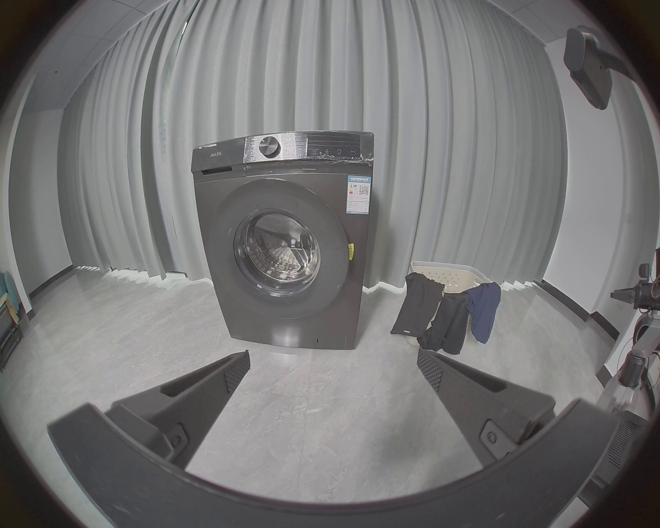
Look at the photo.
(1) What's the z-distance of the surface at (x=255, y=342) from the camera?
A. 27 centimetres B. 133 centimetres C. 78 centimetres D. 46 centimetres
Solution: C
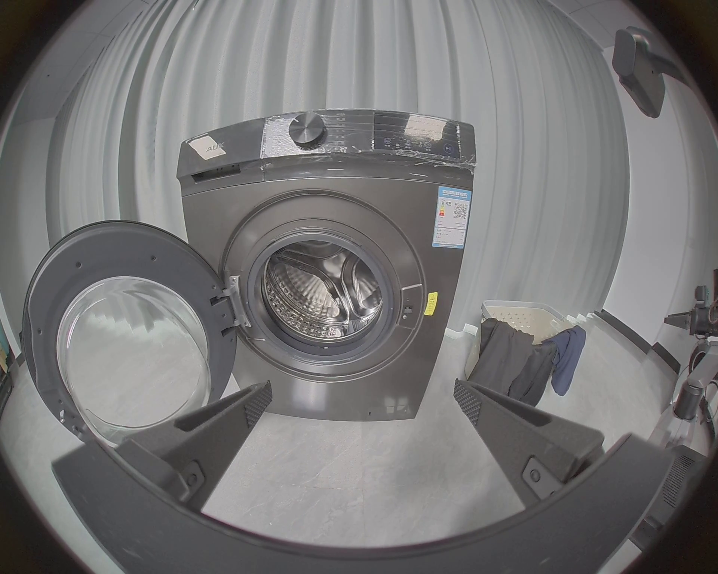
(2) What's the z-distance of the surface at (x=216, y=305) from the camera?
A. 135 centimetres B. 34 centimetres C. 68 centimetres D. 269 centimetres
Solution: B
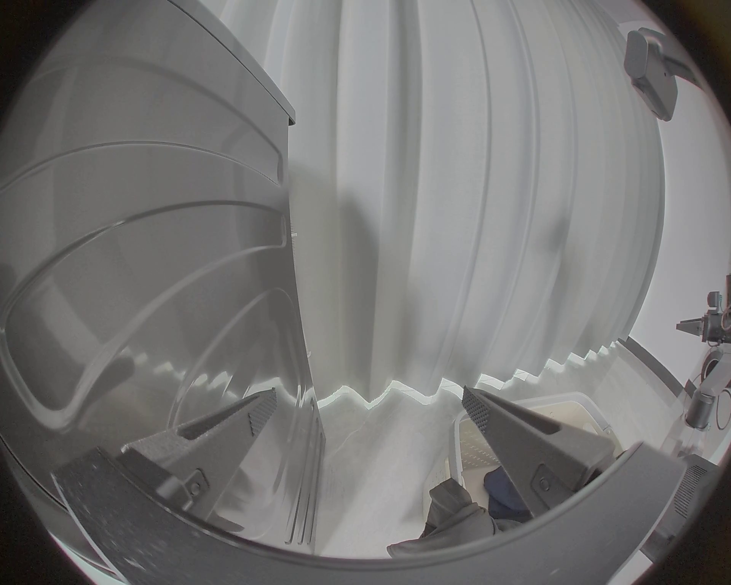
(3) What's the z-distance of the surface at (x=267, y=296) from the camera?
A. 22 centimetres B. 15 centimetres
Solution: A
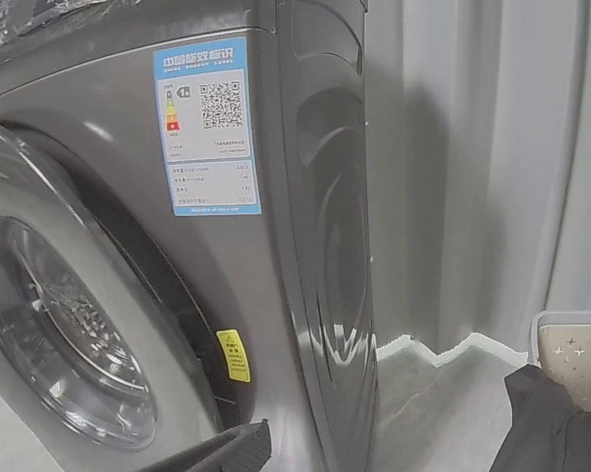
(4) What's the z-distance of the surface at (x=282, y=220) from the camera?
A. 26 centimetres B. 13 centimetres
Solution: A
